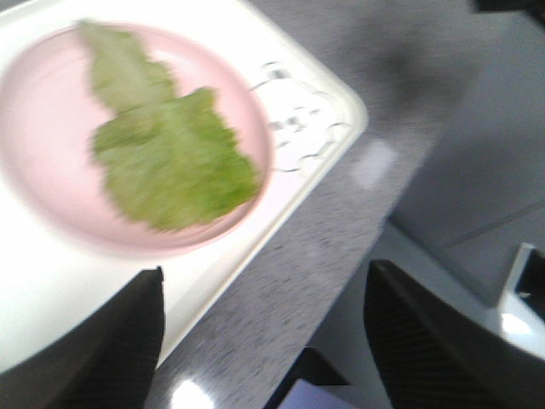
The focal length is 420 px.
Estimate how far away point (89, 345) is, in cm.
7.6
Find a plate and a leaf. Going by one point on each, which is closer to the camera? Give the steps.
Plate: pixel (51, 214), depth ≈ 27.5 cm
Leaf: pixel (171, 145), depth ≈ 31.5 cm
Comparison: 27.5 < 31.5
Closer: plate
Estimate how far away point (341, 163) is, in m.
0.407
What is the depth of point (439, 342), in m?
0.078
